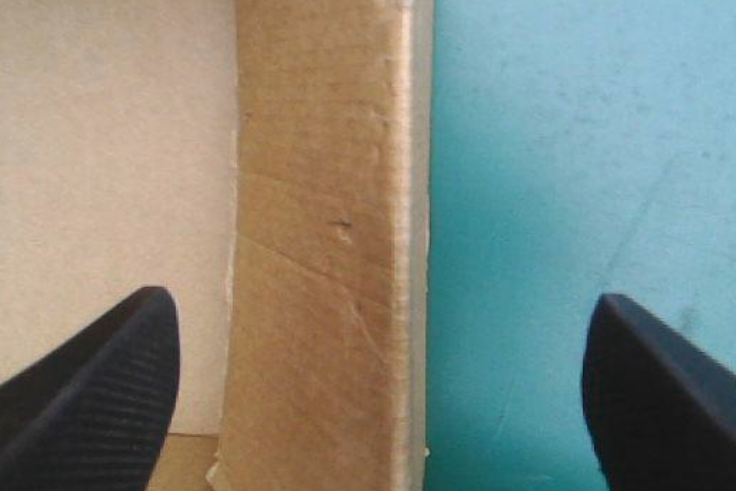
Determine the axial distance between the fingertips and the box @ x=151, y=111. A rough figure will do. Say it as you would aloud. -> six inches
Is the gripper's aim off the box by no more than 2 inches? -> no
